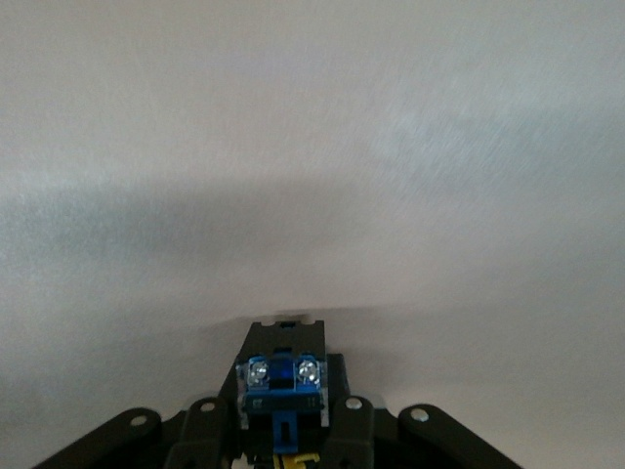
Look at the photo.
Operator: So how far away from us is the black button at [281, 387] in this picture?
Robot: I'd say 11.4 centimetres.
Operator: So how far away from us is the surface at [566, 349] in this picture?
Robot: I'd say 16.8 centimetres.
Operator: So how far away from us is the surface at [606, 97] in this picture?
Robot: I'd say 15.4 centimetres.
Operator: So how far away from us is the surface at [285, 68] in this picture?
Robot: I'd say 15.0 centimetres.
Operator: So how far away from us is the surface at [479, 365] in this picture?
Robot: I'd say 16.8 centimetres.
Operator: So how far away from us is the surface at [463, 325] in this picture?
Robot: I'd say 16.5 centimetres.
